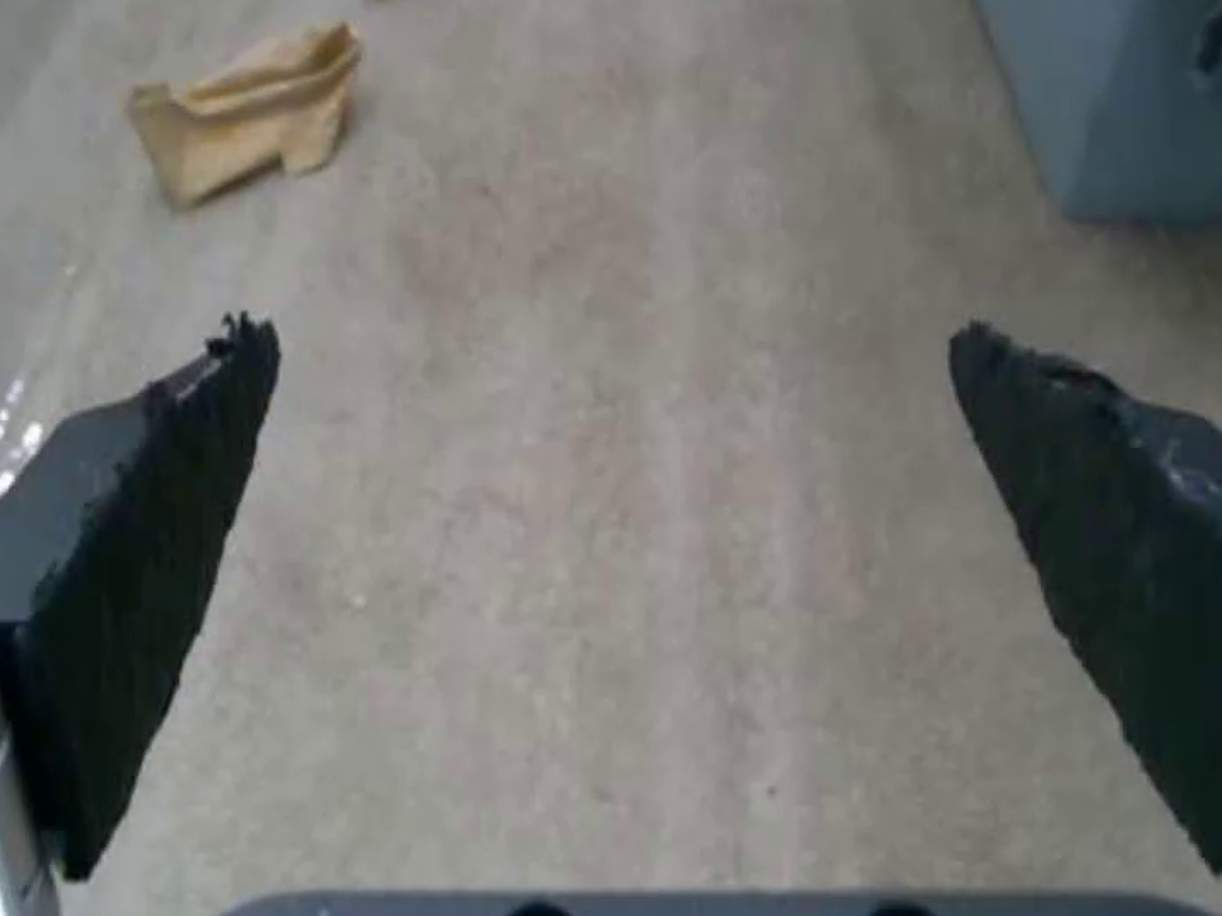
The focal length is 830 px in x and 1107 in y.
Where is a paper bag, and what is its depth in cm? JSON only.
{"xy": [245, 106], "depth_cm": 67.9}
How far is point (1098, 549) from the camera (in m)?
0.095
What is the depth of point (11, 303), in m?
0.643
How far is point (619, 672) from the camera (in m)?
0.438
